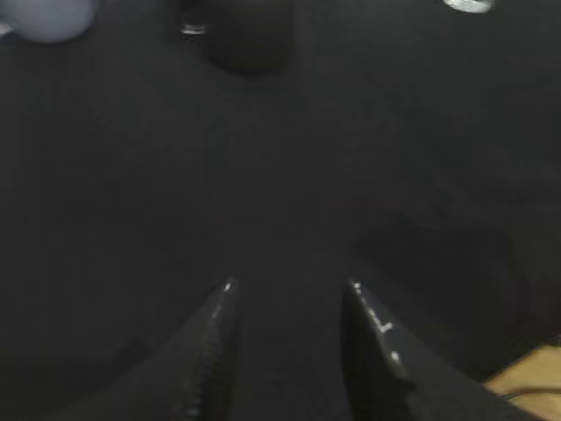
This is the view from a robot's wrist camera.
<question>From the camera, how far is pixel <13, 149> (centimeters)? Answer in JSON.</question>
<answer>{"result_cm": 34}</answer>
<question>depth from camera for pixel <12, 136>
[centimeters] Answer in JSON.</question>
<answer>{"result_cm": 35}</answer>
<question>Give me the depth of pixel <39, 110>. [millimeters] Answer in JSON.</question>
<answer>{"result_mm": 365}</answer>
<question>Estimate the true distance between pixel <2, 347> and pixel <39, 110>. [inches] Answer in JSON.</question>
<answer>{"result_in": 8}</answer>
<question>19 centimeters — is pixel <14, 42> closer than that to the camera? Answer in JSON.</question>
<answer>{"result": false}</answer>
